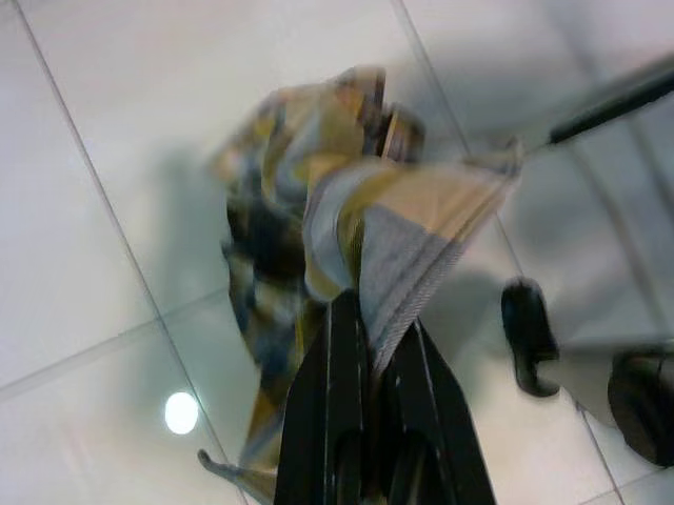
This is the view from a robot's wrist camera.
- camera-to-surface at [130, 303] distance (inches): 28
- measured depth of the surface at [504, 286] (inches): 28
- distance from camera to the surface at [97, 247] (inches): 28
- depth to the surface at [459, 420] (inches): 3
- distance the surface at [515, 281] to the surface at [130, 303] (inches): 25
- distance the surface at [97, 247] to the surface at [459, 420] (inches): 31
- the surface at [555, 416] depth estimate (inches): 28
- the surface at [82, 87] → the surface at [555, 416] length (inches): 38
